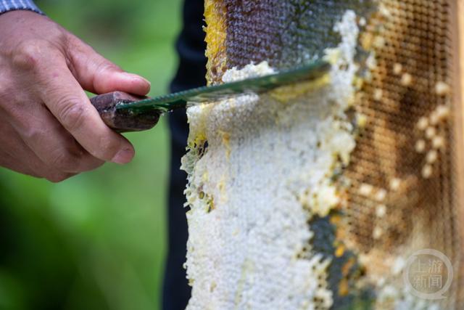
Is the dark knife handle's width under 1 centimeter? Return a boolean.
False
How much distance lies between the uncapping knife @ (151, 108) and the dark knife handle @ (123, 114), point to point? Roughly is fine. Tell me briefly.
Roughly 3 centimeters in a straight line.
